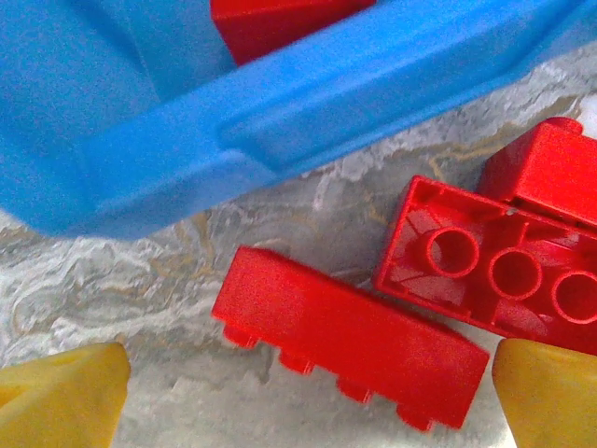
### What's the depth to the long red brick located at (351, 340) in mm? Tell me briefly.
About 85 mm from the camera.

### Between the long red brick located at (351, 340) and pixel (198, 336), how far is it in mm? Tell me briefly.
Straight line: 59 mm.

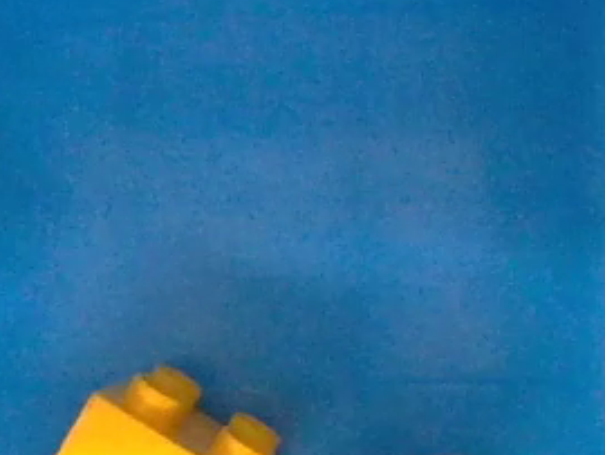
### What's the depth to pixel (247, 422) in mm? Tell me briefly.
About 142 mm from the camera.

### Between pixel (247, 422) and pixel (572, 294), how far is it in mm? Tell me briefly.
Straight line: 62 mm.

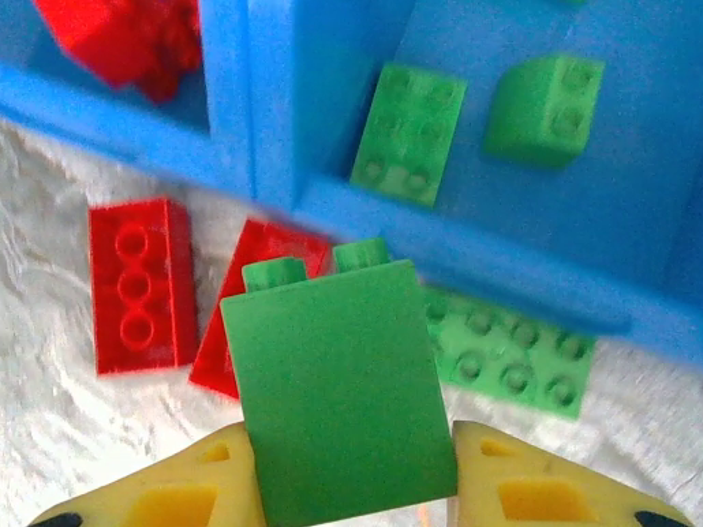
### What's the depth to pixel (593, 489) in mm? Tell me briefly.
About 68 mm from the camera.

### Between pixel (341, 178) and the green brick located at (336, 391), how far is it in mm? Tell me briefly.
Straight line: 130 mm.

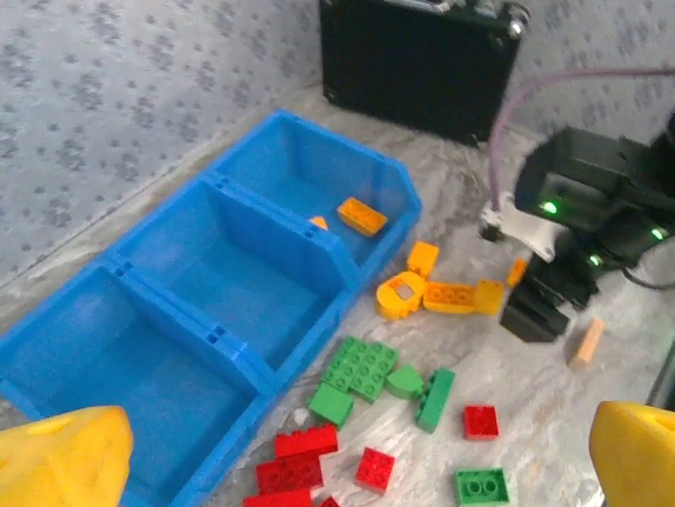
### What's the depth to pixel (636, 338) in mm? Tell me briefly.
About 550 mm from the camera.

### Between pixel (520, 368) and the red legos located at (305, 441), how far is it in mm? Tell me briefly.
Straight line: 262 mm.

